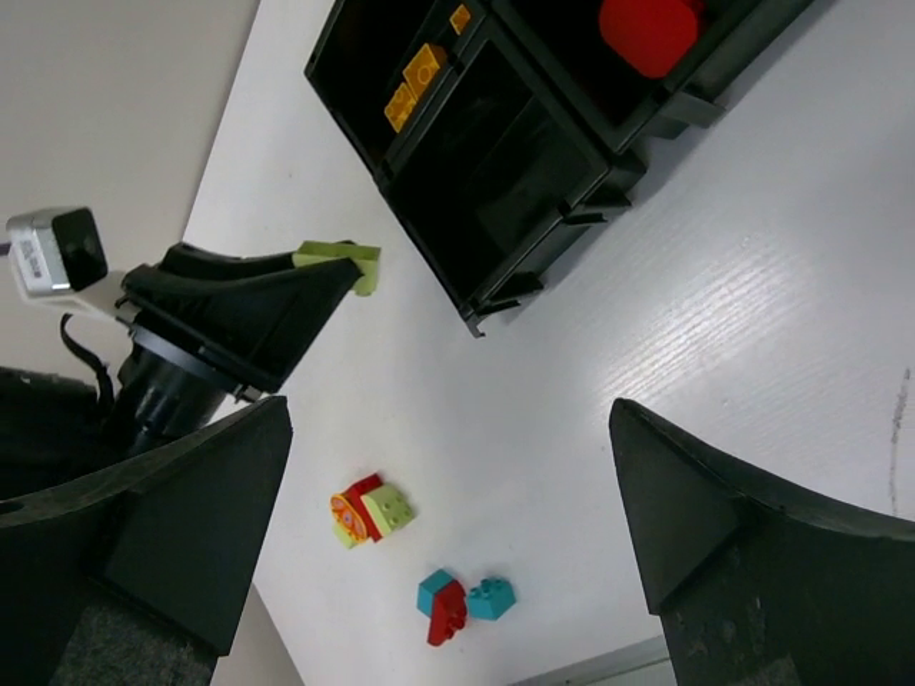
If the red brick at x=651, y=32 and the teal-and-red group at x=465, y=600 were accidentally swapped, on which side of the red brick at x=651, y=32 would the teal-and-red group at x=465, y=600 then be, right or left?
right
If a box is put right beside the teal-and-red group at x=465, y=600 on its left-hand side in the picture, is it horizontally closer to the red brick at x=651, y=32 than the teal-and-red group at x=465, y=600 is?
no
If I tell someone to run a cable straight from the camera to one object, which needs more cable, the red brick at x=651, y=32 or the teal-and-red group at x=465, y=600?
the teal-and-red group
